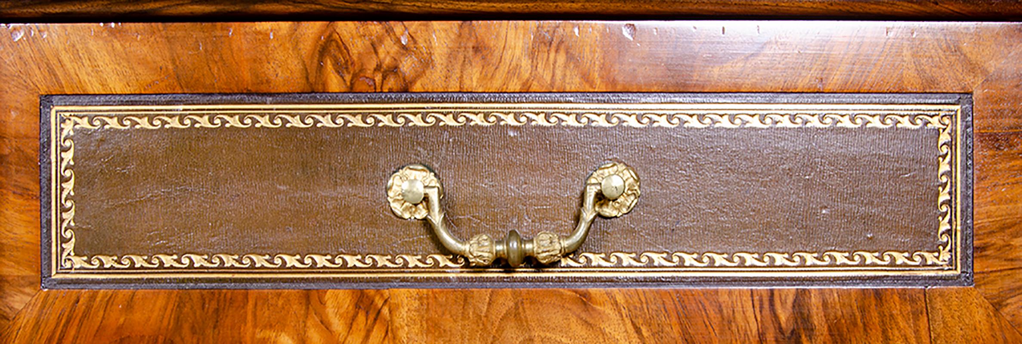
Q: Longest visible extent of the brass hardware?
A: 11 centimeters.
Q: Estimate the camera's range to the brass hardware.
A: 30 centimeters.
